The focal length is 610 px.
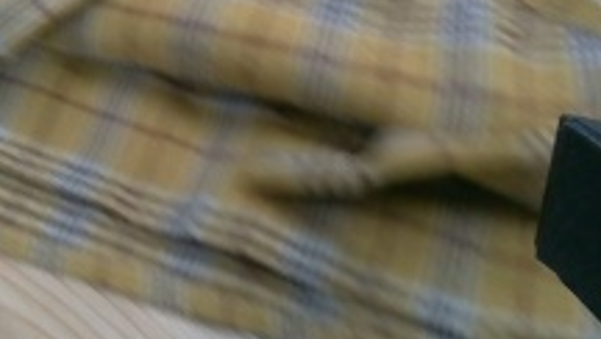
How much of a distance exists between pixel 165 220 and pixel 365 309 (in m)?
0.05

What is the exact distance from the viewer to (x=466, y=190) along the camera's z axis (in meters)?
0.15

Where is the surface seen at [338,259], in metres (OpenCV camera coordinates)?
(0.008, 0.020, 0.144)

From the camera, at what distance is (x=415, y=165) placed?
15.3 centimetres

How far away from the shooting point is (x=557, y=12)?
0.18 m

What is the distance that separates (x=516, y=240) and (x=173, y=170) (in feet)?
0.27

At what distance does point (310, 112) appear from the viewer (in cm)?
15.7

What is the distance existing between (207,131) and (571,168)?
0.09 metres

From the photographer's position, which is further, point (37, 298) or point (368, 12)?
point (368, 12)

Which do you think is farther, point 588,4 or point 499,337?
point 588,4

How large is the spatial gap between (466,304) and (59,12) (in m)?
0.12

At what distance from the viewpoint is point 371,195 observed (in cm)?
15.1

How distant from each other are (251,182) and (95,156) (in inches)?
1.65

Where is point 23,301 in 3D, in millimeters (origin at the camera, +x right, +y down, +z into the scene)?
(-65, 31, 137)

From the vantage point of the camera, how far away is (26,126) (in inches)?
6.11

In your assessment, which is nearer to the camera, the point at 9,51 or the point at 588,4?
the point at 9,51

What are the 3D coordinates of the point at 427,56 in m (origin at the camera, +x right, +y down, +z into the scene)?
(0.033, -0.031, 0.167)

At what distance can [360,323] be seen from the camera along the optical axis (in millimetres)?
139

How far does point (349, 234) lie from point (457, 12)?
3.07 inches

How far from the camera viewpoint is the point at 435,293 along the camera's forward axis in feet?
0.47

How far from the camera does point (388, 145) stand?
15.4cm
